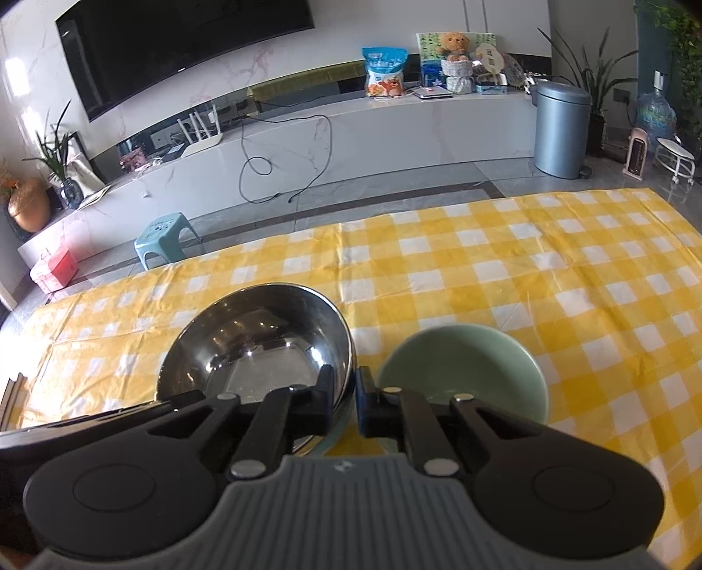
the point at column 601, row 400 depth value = 171 millimeters
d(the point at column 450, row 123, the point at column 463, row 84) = 209 millimeters
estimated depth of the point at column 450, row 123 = 1161 millimeters
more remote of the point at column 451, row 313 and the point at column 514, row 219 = the point at column 514, row 219
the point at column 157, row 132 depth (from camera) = 1309 millimeters
